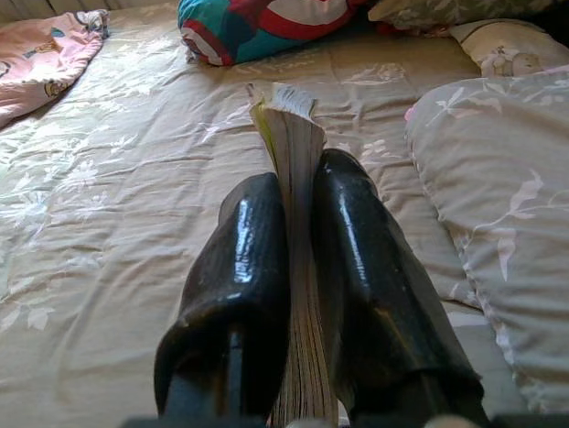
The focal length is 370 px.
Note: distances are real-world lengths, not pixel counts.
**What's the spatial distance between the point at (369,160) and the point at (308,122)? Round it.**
56 centimetres

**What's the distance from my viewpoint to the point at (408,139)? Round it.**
60 centimetres

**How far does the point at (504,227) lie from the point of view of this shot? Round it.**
39 centimetres

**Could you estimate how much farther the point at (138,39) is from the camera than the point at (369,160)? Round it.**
48 centimetres

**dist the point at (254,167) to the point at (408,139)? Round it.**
27 centimetres

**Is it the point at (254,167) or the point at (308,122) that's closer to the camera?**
the point at (308,122)

